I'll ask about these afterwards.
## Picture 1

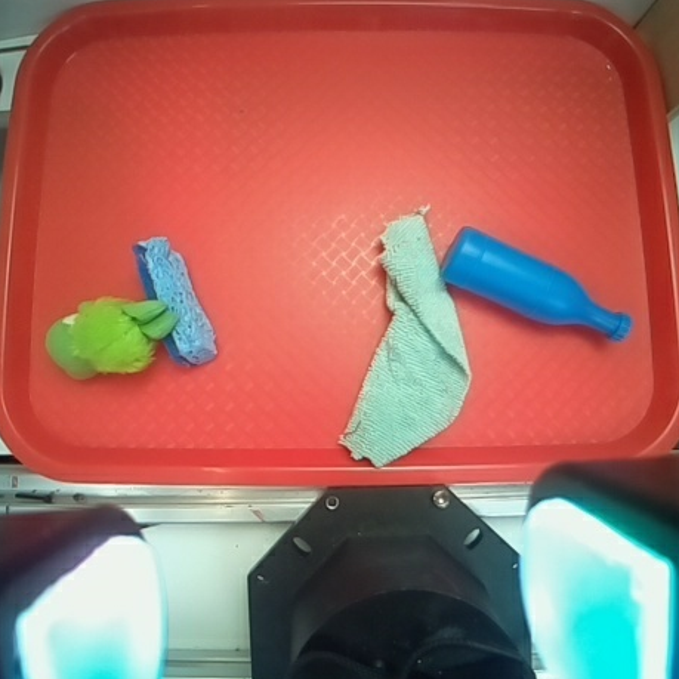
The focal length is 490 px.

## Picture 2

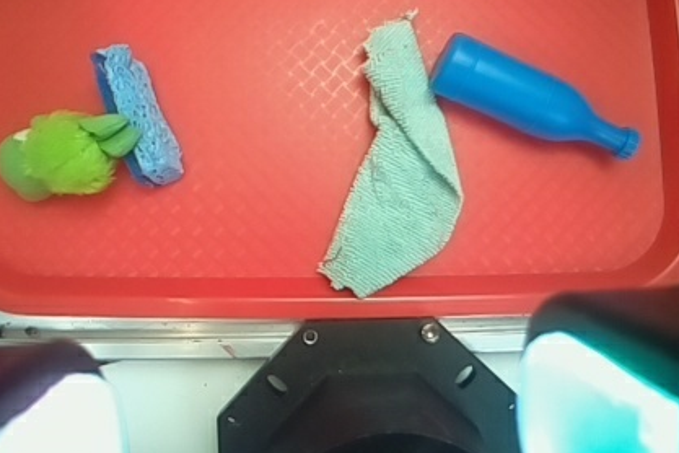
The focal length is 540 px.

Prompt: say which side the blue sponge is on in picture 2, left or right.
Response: Left

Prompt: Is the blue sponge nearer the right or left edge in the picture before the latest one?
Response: Left

